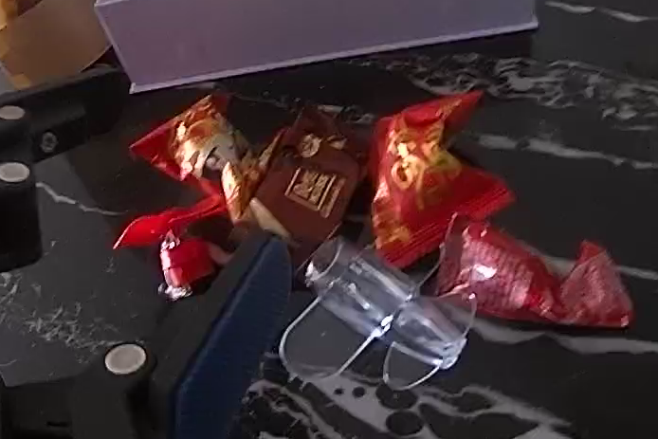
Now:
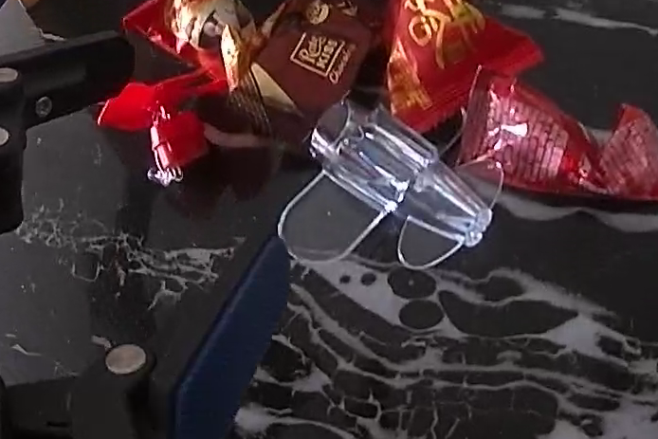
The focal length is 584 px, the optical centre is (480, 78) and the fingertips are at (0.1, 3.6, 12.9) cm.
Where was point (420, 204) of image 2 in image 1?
[403, 332]
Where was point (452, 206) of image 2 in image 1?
[431, 333]
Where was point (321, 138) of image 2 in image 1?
[315, 269]
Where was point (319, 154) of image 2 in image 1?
[313, 282]
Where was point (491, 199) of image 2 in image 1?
[465, 325]
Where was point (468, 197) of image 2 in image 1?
[445, 326]
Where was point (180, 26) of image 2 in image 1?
[184, 157]
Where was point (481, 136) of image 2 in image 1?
[456, 271]
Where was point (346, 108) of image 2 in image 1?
[336, 243]
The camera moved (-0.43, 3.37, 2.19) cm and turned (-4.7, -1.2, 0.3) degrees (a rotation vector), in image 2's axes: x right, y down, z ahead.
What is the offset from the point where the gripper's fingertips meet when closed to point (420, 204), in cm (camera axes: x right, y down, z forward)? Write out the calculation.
Match in image 1: (403, 332)
Lens distortion: too large to triangulate
Estimated depth ≈ 16.3 cm
Right of the camera = (x - centre x) × depth / focal length = (420 - 480) × 16.3 / 584 = -1.7 cm
Down from the camera = (y - centre y) × depth / focal length = (204 - 78) × 16.3 / 584 = 3.5 cm
Offset = (right, down, depth) - fingertips = (-1.7, 3.5, 16.3) - (0.1, 3.6, 12.9) = (-1.8, -0.1, 3.4) cm
Would the fingertips close on that exact spot? no
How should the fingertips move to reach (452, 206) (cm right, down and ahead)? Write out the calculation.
Match in image 1: (431, 333)
Lens distortion: too large to triangulate
Estimated depth ≈ 16.2 cm
Right of the camera = (x - centre x) × depth / focal length = (452 - 480) × 16.2 / 584 = -0.8 cm
Down from the camera = (y - centre y) × depth / focal length = (206 - 78) × 16.2 / 584 = 3.6 cm
Offset = (right, down, depth) - fingertips = (-0.8, 3.6, 16.2) - (0.1, 3.6, 12.9) = (-0.9, 0.0, 3.3) cm
Would the fingertips close on that exact spot? no
